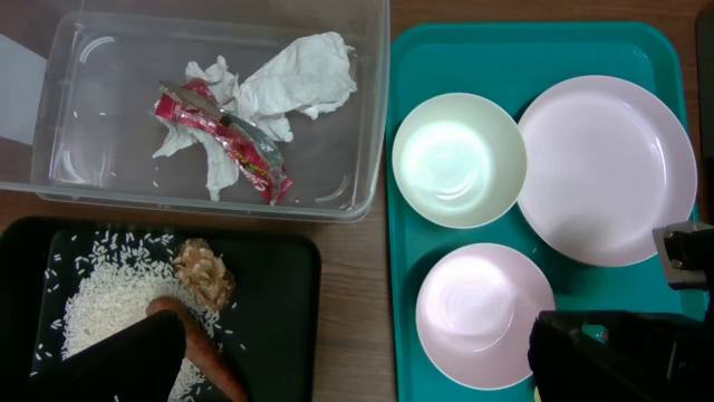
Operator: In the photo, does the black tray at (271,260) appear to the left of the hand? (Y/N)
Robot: Y.
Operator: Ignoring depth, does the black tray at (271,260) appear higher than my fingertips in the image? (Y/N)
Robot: Y.
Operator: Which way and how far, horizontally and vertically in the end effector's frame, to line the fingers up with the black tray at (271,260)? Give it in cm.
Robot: 8.2cm to the left, 13.0cm down.
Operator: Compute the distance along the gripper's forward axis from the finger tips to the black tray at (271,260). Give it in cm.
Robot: 21.5cm.
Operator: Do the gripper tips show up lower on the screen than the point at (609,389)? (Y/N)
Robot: N.
